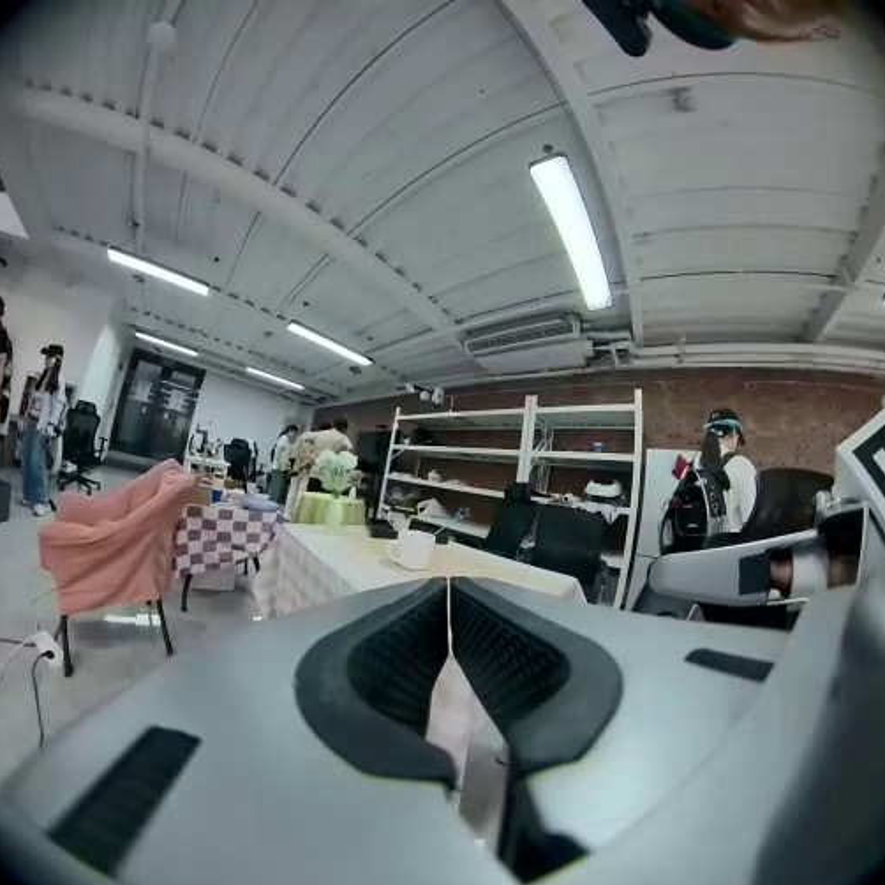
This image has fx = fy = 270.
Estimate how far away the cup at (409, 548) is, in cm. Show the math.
Actual size ~ 10.8 cm
Endpoints: (389, 545), (430, 553)
Apparent size = sqrt((430 - 389)**2 + (553 - 545)**2) = 42 px
Depth = focal length * actual size / apparent size = 270 * 10.8 / 42 = 69.4 cm
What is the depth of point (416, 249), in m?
1.935
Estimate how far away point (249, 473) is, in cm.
428.2
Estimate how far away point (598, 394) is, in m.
2.701
